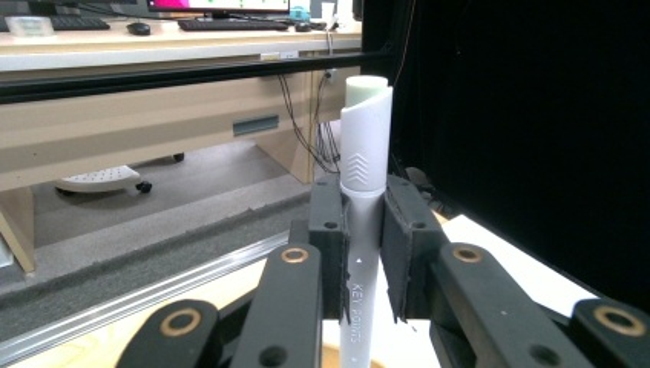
Q1. Which one is more distant from the lens: the barrel at 367,230 or pixel 311,351?
A1. barrel at 367,230

Q2. In this picture, how far from the camera is pixel 338,238? Use cm.
A2. 7.8

Q3. Depth of pixel 69,321 from the viewer? Use cm.
A3. 102.2

Q4. Where along the depth axis is pixel 285,82, counting from the camera? Use cm.
A4. 144.5

Q5. Calculate the distance from the barrel at 367,230 to pixel 69,321. Use cm.
A5. 129.1

